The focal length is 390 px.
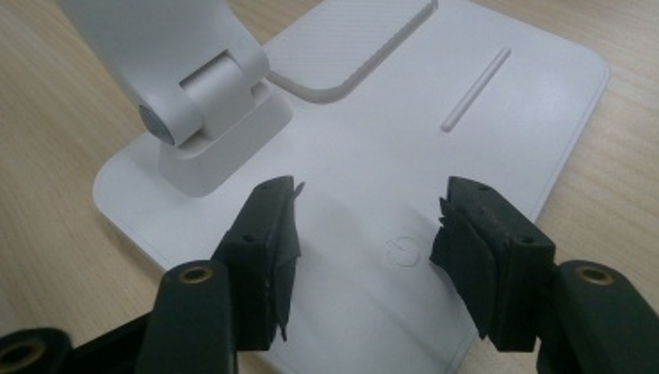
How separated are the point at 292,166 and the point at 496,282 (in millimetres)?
76

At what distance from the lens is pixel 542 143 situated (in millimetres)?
133

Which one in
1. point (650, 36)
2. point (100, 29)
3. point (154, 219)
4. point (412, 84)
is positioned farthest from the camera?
point (650, 36)

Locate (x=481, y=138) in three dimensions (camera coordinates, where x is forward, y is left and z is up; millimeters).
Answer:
(134, -53, 17)

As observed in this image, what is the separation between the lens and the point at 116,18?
93 mm

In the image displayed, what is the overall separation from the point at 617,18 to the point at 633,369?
0.21m

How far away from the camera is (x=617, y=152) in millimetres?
144

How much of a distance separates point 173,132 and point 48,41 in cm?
15.4

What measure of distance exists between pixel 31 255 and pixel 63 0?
8.8 centimetres

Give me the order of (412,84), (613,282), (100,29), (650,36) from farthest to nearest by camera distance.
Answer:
(650,36)
(412,84)
(100,29)
(613,282)

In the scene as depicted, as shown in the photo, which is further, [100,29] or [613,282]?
[100,29]

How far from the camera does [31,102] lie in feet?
0.57

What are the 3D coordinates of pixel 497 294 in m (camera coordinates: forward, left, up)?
(0.069, -0.030, -0.019)

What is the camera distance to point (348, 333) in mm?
98

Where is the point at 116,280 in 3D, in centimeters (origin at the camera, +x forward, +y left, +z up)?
(12.4, 6.8, -3.0)

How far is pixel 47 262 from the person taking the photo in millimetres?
129

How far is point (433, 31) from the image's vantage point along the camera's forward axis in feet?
0.55

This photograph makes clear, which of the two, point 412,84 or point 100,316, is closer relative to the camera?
point 100,316

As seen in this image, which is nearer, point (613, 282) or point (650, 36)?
point (613, 282)

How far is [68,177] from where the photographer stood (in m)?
0.15

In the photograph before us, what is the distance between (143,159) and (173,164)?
1.8 cm

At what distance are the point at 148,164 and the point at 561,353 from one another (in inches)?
4.79

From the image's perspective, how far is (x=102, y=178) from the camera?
4.91 inches
